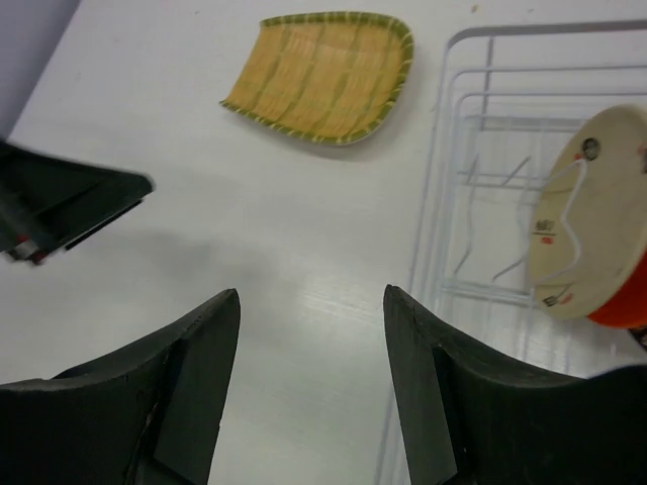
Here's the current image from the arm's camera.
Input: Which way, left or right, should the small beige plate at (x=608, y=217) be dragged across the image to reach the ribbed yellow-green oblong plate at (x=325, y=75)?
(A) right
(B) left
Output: B
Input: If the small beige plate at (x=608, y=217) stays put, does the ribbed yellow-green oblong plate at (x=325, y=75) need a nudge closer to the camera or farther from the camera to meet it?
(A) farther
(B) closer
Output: B
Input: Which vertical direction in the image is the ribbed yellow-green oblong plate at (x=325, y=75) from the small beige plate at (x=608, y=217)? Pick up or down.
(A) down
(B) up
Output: B
